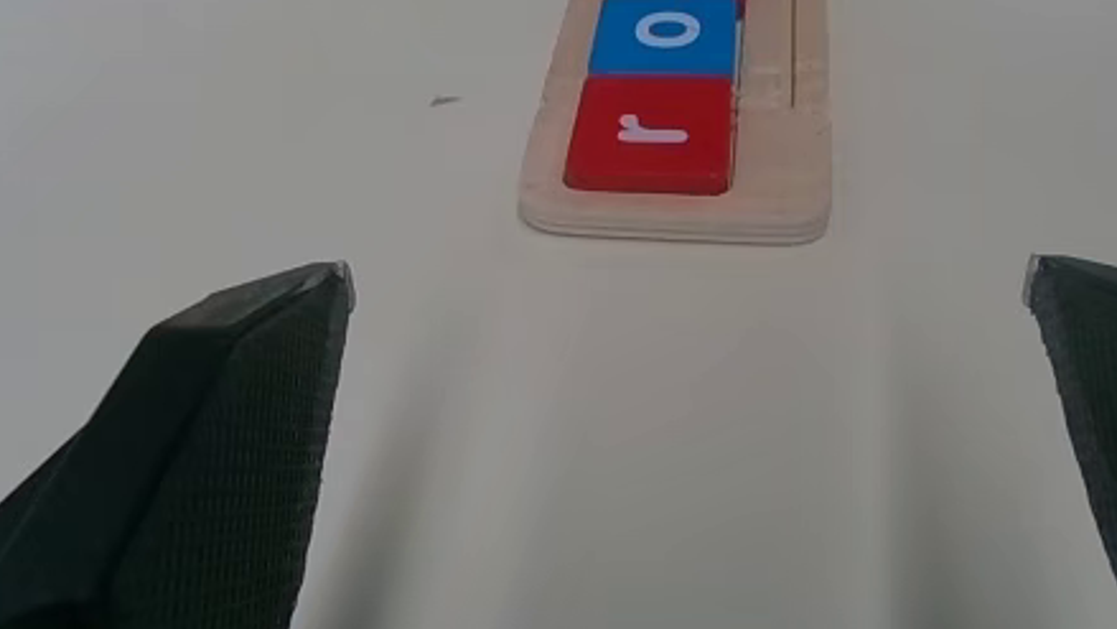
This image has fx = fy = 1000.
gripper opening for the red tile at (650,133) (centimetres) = 3
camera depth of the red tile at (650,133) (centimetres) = 20
